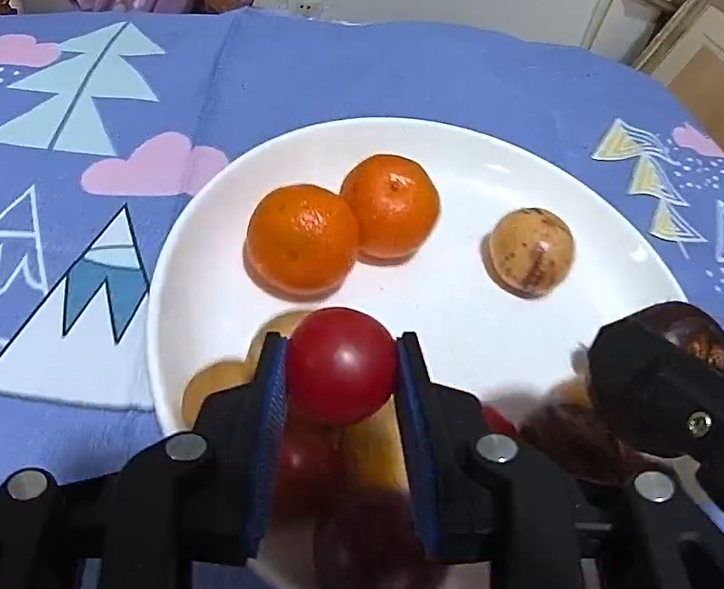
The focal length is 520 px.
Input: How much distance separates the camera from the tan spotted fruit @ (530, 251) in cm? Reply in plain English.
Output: The image puts the tan spotted fruit @ (530, 251) at a depth of 23.8cm.
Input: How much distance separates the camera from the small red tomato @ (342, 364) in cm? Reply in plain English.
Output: The image puts the small red tomato @ (342, 364) at a depth of 11.2cm.
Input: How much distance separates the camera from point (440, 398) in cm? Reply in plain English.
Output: The image puts point (440, 398) at a depth of 9.8cm.
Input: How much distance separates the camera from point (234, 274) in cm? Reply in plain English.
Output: The image puts point (234, 274) at a depth of 21.8cm.
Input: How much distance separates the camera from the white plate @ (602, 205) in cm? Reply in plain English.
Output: The image puts the white plate @ (602, 205) at a depth of 27.4cm.
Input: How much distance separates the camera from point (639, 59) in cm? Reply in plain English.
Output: The image puts point (639, 59) at a depth of 119.1cm.
